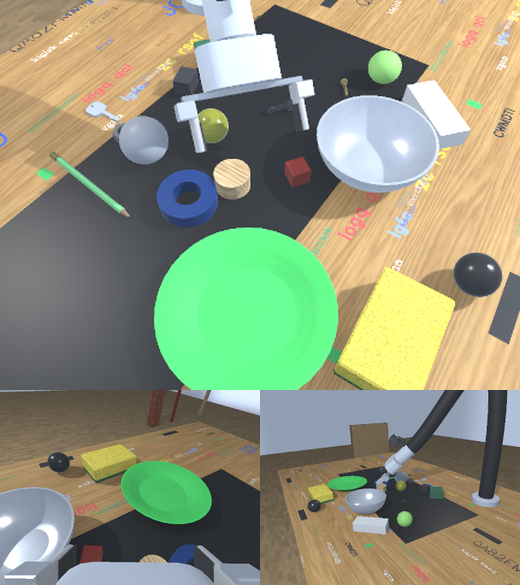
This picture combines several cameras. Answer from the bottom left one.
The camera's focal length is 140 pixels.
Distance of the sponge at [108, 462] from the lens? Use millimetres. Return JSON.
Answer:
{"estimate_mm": 292}
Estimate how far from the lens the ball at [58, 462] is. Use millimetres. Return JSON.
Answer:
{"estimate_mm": 282}
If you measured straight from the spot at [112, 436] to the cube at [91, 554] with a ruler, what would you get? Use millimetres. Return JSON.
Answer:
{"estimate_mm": 1862}
